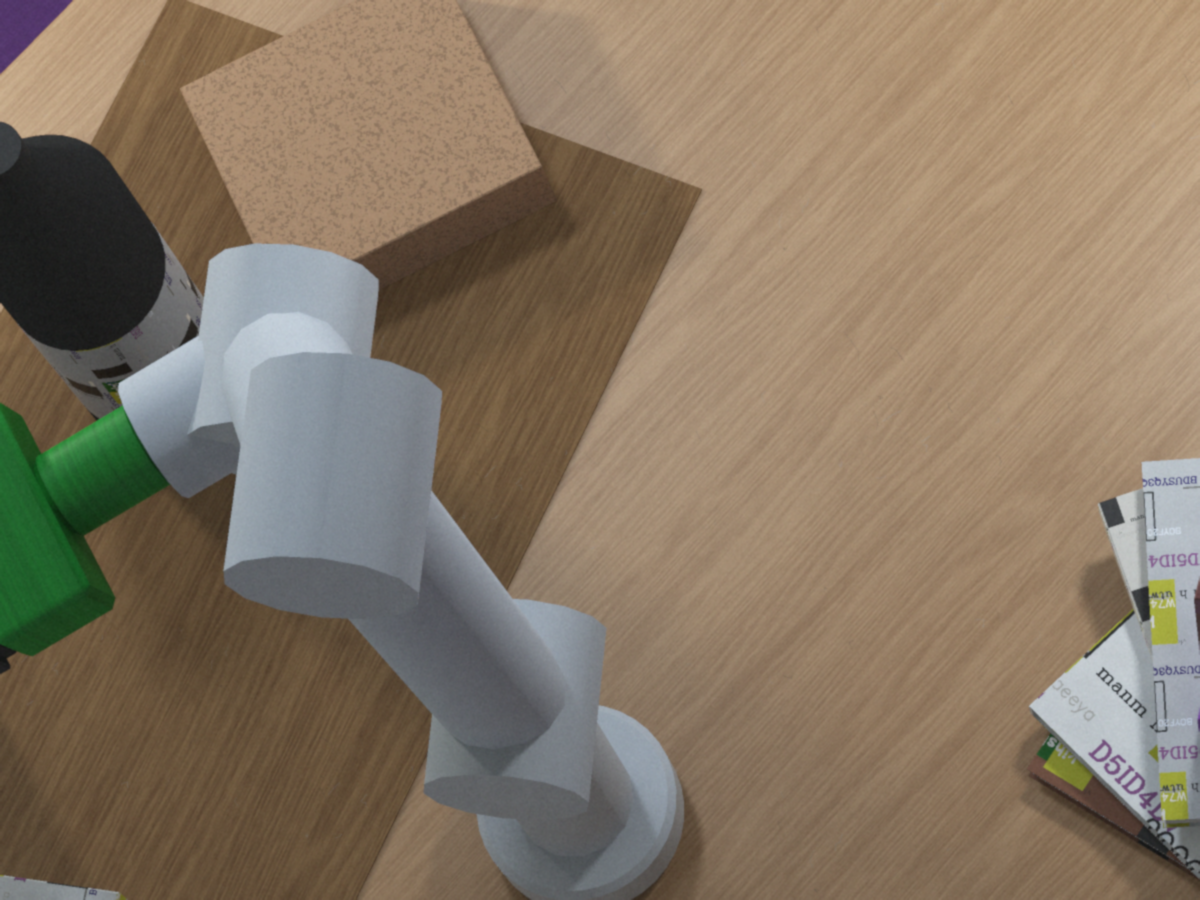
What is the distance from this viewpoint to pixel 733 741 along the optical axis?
2099mm

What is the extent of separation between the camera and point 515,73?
2.26m

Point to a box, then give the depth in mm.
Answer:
[371, 137], 2205 mm

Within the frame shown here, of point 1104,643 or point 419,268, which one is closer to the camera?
point 1104,643

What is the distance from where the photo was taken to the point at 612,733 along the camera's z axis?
207.5cm

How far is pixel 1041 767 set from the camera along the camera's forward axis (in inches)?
80.74

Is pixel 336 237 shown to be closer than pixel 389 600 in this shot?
No

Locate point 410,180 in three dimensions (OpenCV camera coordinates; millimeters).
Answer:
(-104, -148, 2191)

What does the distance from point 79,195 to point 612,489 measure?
1.158 ft

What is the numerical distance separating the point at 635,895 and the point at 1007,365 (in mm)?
351

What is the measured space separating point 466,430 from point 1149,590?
39.6 centimetres

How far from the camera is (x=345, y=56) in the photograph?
2225 mm

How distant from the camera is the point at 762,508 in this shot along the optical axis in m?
2.14

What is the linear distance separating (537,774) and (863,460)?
0.35 metres

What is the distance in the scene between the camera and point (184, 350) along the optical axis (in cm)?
183.0

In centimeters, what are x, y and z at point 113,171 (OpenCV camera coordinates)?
(-24.6, -14.1, 201.2)

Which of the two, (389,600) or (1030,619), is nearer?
(389,600)

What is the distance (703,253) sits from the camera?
2.20 metres
